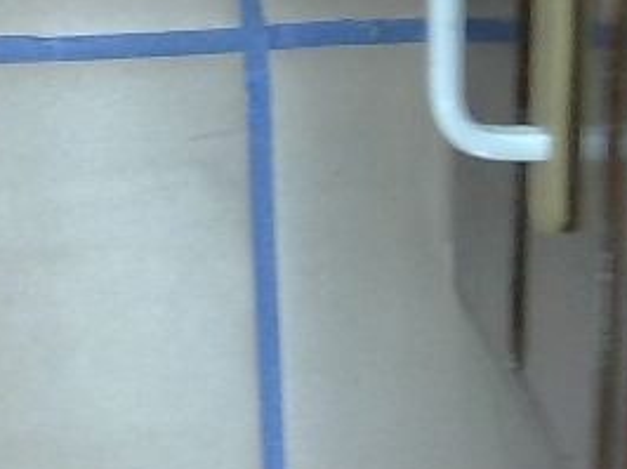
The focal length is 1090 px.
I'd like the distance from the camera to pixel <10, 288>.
461 mm
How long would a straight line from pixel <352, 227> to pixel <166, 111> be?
92 mm
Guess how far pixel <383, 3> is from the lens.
436 mm
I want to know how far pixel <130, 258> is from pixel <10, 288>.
52 mm
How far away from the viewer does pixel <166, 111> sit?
444 mm
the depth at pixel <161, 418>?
482 mm
